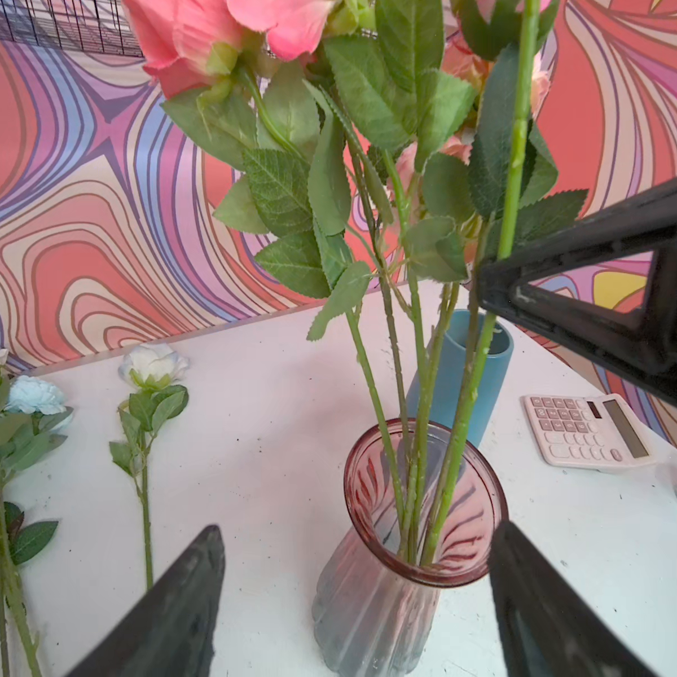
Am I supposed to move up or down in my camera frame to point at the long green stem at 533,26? up
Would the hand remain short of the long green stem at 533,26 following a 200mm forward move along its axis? No.
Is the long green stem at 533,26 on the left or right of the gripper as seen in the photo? right
